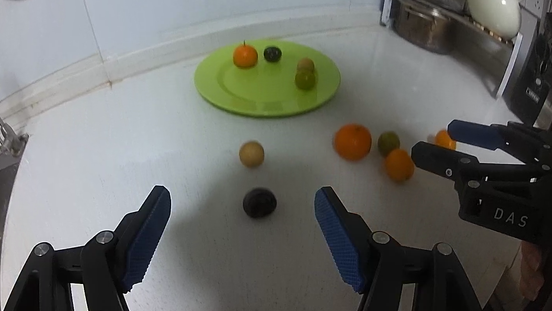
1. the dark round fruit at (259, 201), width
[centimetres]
2.7cm
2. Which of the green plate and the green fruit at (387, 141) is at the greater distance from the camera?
the green plate
